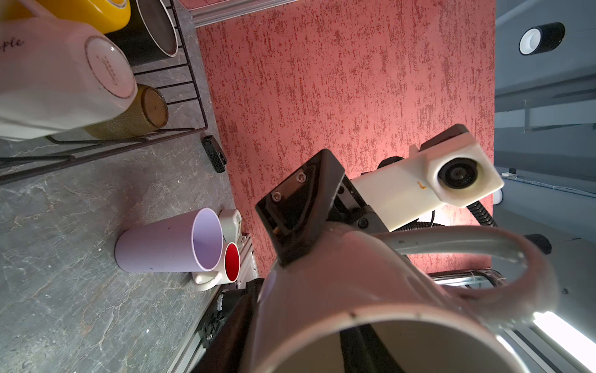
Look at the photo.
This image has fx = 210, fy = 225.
A laser rangefinder at the camera fires one pulse that strikes both the black mug at (154,29) and the white mug at (58,74). Does the reflection off the black mug at (154,29) come back earlier?
a: no b: yes
Answer: a: no
Would a camera move just long enough to touch the black mug at (154,29) be too short to touch the white mug at (58,74)?
a: yes b: no
Answer: b: no
